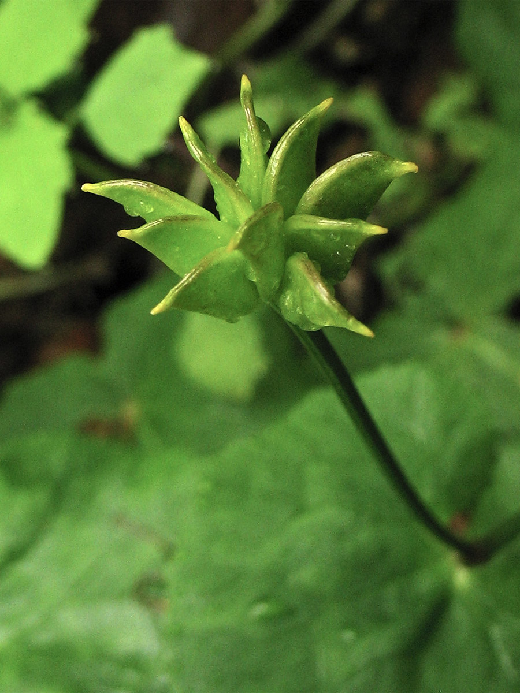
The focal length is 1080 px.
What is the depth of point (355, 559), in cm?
12.9
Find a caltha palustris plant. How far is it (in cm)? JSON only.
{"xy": [277, 253], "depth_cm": 8.6}
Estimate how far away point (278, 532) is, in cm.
13.0
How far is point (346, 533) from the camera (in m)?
0.130
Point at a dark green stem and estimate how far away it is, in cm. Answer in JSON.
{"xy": [379, 441], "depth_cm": 10.1}
